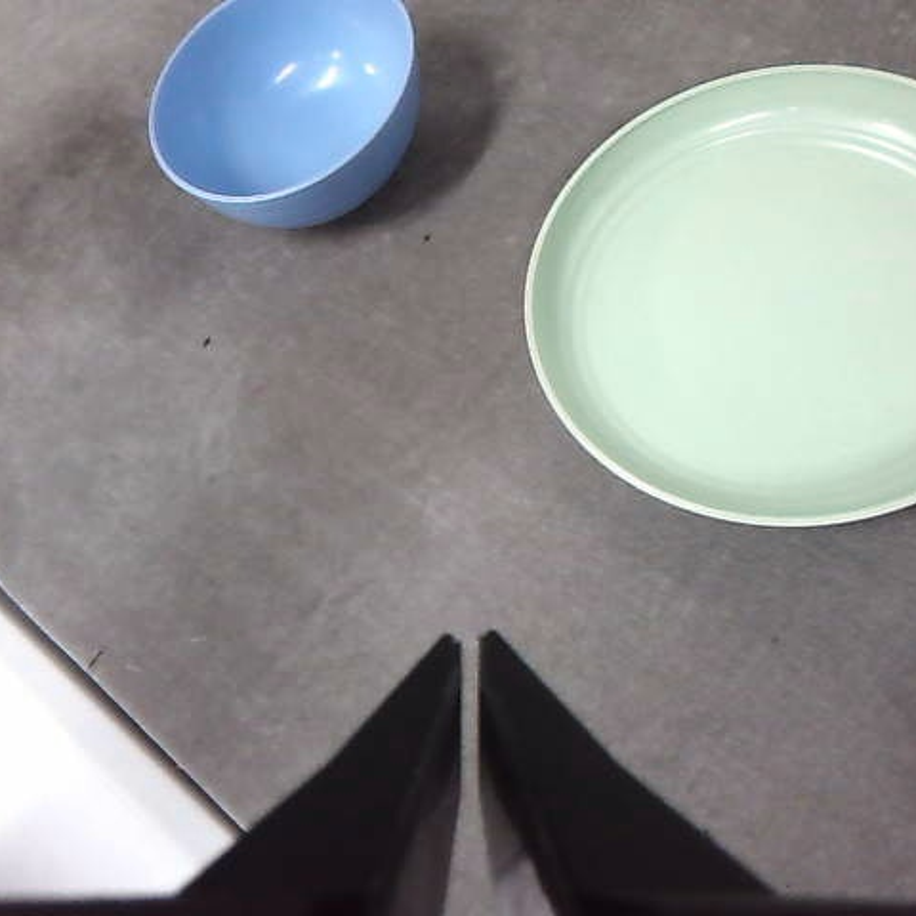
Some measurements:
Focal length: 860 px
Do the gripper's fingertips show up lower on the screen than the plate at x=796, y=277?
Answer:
yes
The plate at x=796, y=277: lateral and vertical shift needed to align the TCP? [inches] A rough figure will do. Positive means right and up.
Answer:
[5, 0]
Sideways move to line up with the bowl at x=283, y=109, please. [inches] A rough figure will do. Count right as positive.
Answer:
-4
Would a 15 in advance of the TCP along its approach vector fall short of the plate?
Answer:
no
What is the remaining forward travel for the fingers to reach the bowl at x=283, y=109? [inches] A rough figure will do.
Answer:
15
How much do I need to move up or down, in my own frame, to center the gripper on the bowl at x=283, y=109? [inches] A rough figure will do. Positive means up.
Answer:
3
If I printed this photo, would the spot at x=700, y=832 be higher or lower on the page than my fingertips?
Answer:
lower
